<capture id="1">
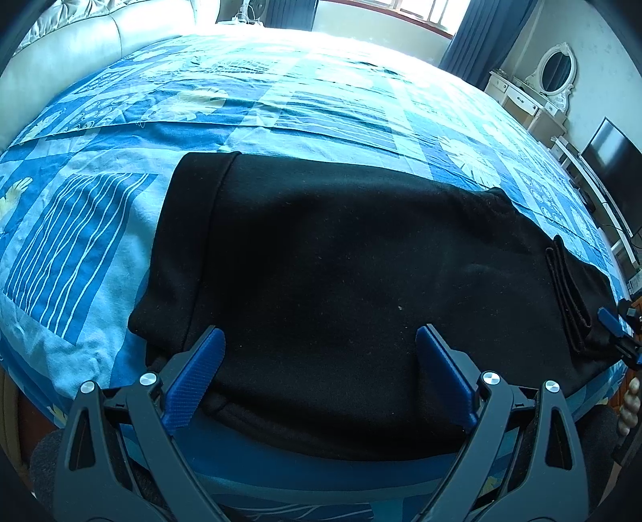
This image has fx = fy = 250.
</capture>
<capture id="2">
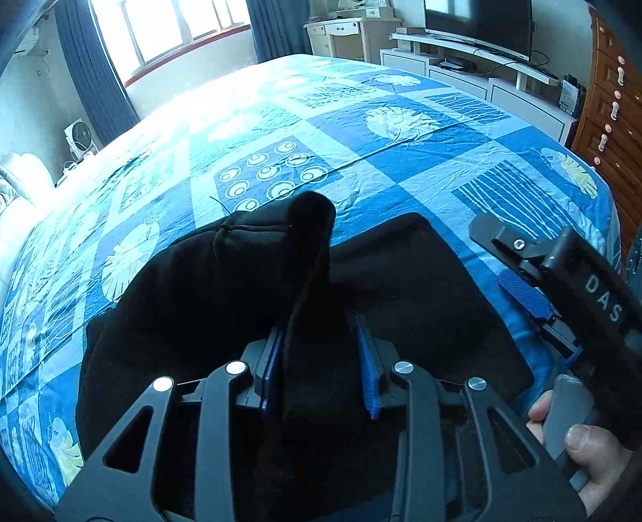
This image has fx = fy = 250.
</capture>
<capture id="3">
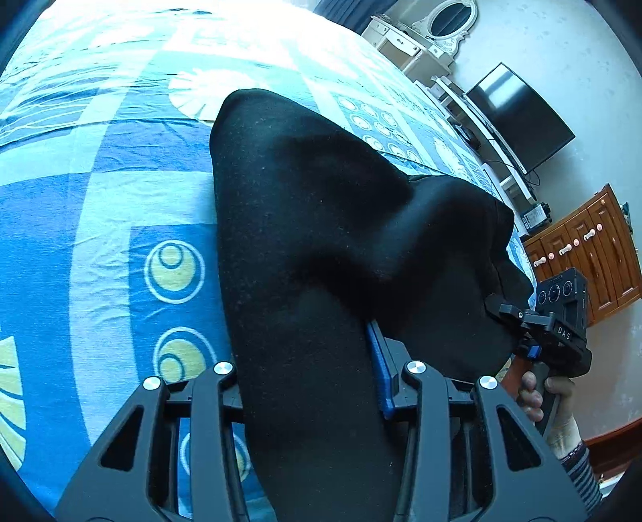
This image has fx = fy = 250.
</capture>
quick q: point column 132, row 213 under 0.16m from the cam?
yes
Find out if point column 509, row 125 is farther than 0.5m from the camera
yes
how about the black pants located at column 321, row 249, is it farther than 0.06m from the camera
yes
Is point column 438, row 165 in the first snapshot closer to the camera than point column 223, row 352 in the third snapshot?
no
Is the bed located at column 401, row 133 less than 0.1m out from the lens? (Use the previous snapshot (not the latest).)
no
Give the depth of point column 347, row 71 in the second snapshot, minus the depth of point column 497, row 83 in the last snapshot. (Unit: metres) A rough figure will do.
-0.52m
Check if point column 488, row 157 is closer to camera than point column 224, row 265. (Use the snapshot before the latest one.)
no
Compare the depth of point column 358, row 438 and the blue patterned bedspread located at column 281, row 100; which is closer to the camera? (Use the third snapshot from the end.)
point column 358, row 438
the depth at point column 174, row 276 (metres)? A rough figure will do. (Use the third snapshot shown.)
0.11m
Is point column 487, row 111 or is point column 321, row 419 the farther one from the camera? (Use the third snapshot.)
point column 487, row 111
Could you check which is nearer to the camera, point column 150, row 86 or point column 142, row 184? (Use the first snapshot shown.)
point column 142, row 184
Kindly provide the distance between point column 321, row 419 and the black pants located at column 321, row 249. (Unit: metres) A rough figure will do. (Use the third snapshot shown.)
0.07m
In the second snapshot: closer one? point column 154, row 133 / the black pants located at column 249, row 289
the black pants located at column 249, row 289
